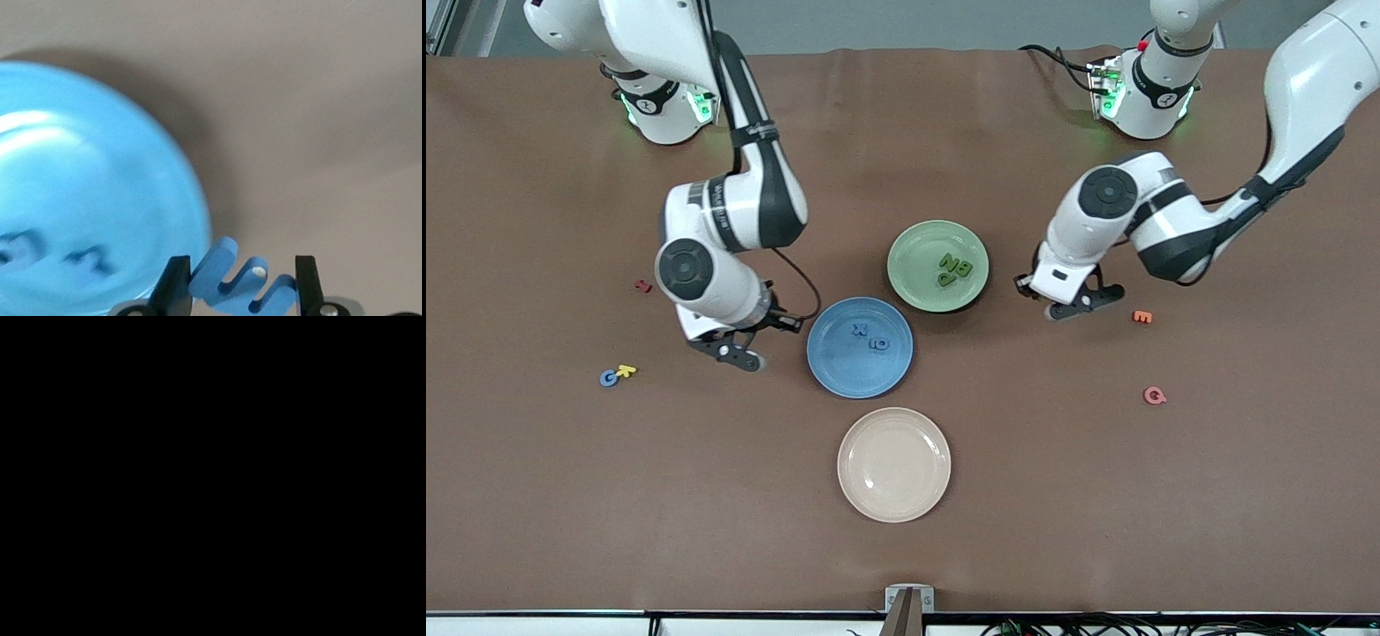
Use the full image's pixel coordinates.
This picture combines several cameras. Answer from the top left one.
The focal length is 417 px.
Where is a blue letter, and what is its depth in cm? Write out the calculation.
Location: (242, 288)
Edge pixels: (201, 261), (285, 313)
Apparent size = √((285 − 201)² + (313 − 261)²) = 99 px
Actual size ≈ 3.5 cm
Distance = focal length × actual size / apparent size = 417 × 3.5 / 99 = 14.7 cm
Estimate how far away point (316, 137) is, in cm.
24.6
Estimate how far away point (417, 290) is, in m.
0.28
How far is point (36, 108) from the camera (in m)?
0.23
